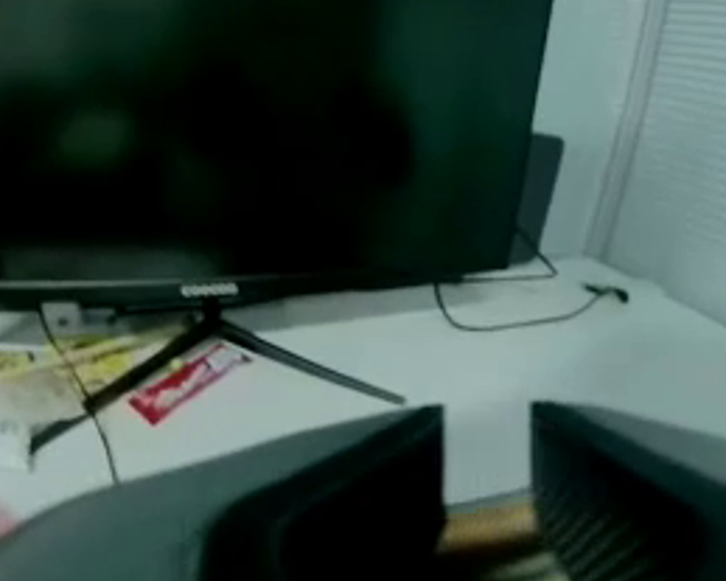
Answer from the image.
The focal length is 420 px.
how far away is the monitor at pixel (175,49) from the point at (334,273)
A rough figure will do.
0.24 m
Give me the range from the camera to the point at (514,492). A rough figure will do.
0.34 m
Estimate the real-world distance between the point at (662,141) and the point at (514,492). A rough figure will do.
0.72 m
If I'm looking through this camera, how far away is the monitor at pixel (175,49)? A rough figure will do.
0.28 m
